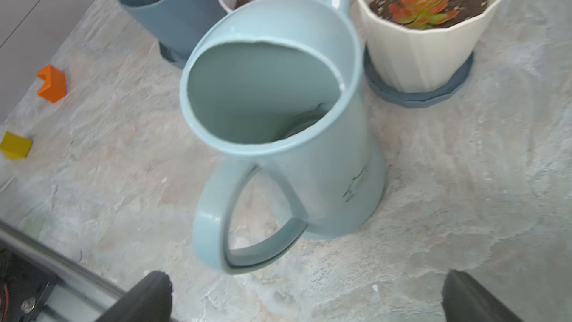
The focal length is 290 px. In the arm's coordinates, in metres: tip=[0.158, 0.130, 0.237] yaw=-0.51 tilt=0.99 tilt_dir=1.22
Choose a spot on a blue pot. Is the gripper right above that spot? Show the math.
Blue pot: pixel (177, 18)
Going straight down, the gripper lands at: (360, 289)
Offset right in the image ≈ -0.224 m
Offset up in the image ≈ 0.312 m
Image right, in the arm's axes = (cos(yaw), sin(yaw)) = (cos(-0.51), sin(-0.51)) = (0.873, -0.488)
Image up, in the arm's axes = (-sin(yaw), cos(yaw)) = (0.488, 0.873)
Move = offset right * image right + offset up * image up = -0.224 * (0.873, -0.488) + 0.312 * (0.488, 0.873) = (-0.043, 0.382) m
New position = tip + move = (0.158, 0.130) + (-0.043, 0.382) = (0.115, 0.512) m
Length of the move = sqrt((-0.043)^2 + 0.382^2) = 0.384 m
Lined up (within 0.02 m)? 0.384 >= 0.02, so no
